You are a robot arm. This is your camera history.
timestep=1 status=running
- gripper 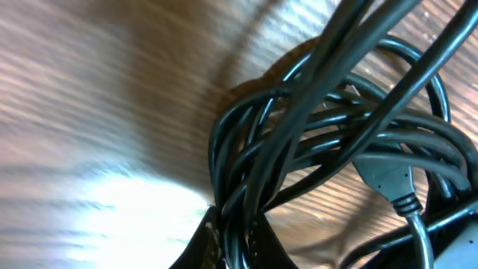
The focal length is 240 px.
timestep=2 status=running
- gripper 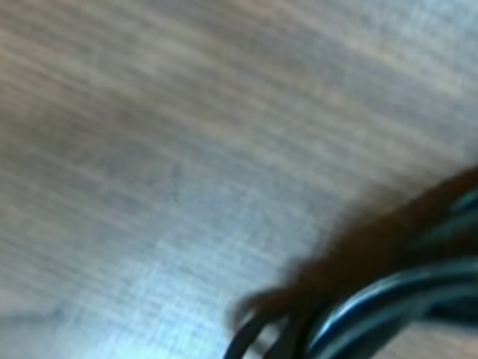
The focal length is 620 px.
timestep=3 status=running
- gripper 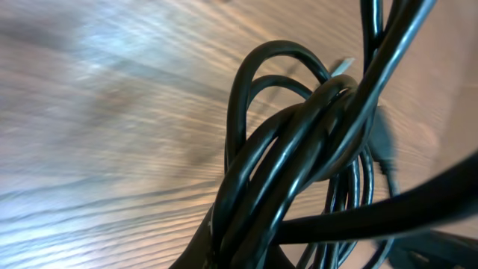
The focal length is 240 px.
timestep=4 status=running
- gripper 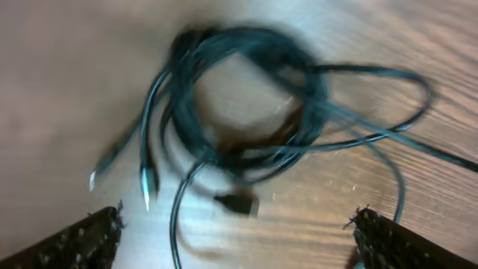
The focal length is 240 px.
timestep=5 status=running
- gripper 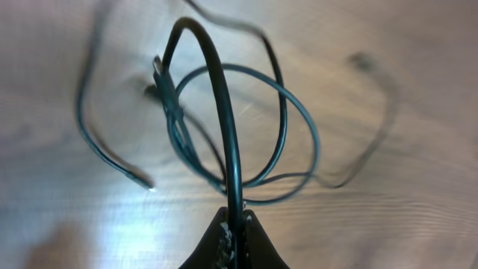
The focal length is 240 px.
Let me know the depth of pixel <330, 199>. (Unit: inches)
15.8 inches
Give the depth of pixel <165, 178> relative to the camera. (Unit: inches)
11.0 inches
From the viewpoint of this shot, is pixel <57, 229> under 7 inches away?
no
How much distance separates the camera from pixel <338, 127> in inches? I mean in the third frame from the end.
3.0 inches
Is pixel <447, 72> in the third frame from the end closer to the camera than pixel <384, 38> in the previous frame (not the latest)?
no
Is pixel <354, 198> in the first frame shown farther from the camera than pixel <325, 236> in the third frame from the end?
yes
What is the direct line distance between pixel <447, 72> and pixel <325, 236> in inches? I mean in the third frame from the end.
30.5 inches
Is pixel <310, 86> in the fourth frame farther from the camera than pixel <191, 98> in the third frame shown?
no
